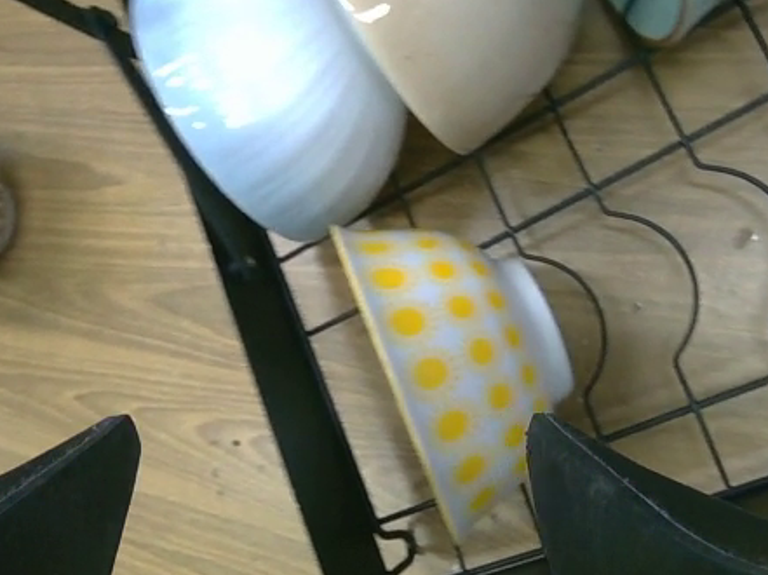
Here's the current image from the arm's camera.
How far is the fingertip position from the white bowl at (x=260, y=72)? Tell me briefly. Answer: Something like 13 cm.
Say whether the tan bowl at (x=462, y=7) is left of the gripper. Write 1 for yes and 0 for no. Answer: 0
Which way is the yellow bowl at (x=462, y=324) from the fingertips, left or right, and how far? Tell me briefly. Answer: 4 cm to the right to line up with the yellow bowl at (x=462, y=324).
